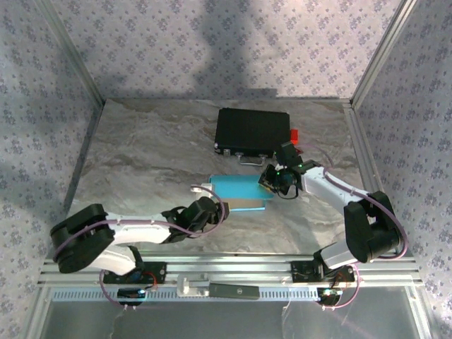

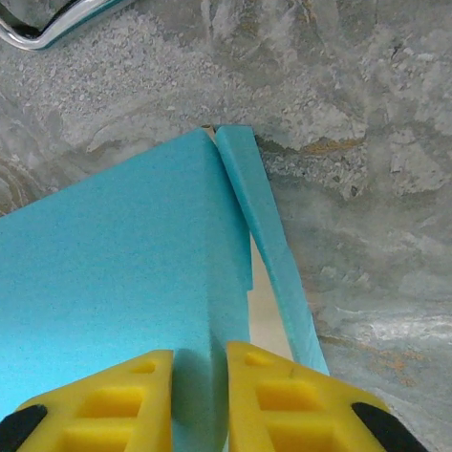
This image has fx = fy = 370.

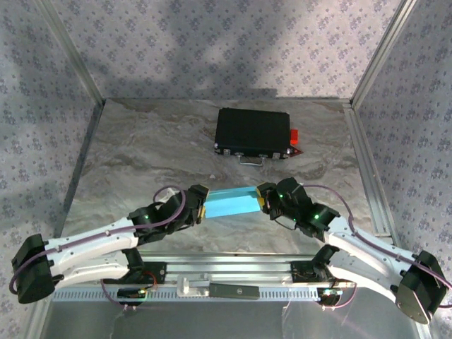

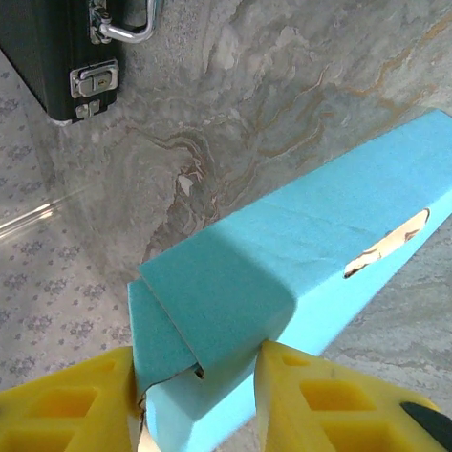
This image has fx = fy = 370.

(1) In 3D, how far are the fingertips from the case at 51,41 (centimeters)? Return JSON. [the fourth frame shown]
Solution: {"estimate_cm": 24}
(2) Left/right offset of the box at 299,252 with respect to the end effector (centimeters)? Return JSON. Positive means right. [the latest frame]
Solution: {"right_cm": 3}
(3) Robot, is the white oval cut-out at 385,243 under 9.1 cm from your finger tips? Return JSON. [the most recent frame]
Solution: {"estimate": true}
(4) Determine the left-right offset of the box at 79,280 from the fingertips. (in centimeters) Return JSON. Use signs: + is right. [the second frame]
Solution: {"right_cm": -4}
